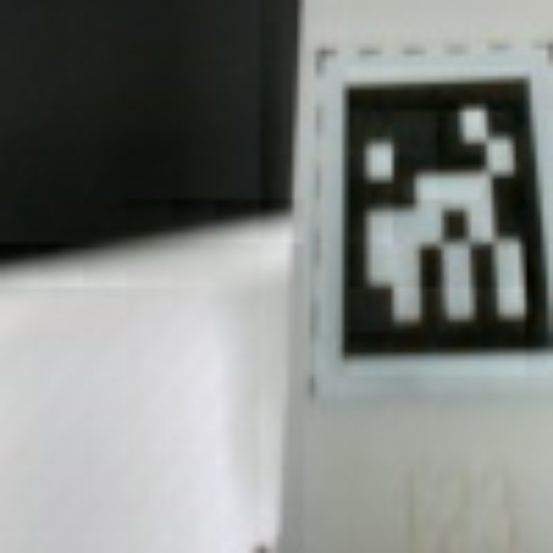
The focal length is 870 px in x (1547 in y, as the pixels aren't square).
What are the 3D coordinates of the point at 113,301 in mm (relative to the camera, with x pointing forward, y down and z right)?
(230, 3, -41)

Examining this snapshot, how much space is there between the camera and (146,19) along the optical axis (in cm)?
23.0

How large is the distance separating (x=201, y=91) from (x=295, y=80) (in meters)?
0.02

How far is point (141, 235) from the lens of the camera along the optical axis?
0.761ft

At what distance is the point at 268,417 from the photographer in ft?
0.76

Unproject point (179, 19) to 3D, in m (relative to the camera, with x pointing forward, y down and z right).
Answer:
(0.230, -0.037, -0.025)

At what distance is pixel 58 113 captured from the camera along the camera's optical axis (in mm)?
231

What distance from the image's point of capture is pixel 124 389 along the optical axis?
0.23 meters

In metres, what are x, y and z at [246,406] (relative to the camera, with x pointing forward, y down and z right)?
(0.231, 0.019, -0.008)

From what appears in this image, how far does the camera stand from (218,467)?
23.2 centimetres

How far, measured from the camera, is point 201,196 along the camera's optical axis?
23.1 cm

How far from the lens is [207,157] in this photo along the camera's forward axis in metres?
0.23

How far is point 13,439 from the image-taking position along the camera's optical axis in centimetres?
23.2
